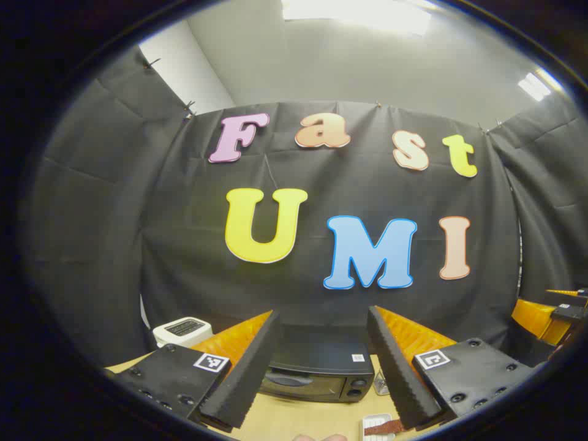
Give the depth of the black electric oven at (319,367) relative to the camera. 34.6 centimetres
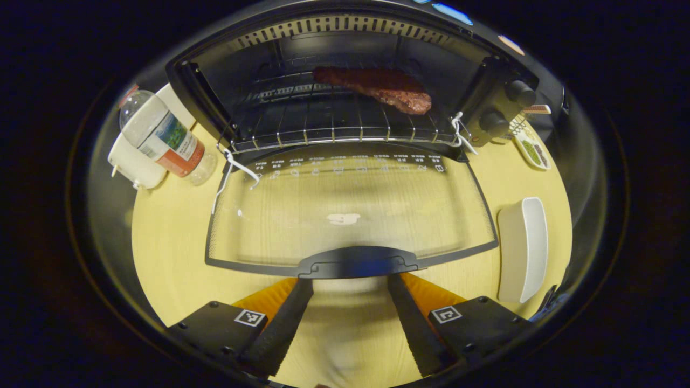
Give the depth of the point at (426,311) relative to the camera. 6.9 centimetres
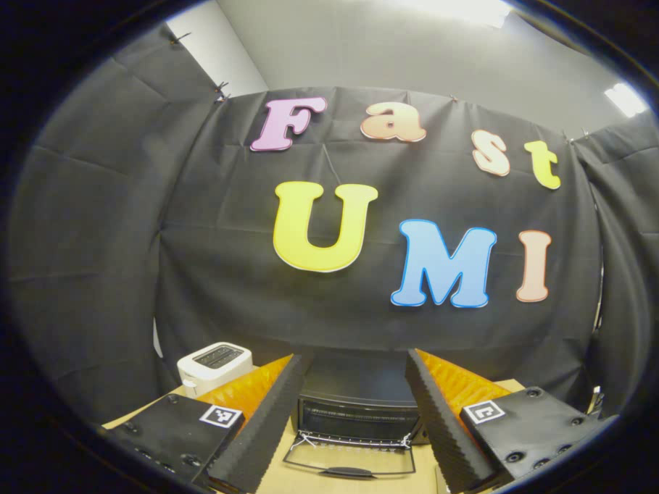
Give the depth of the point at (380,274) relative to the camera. 70.6 centimetres
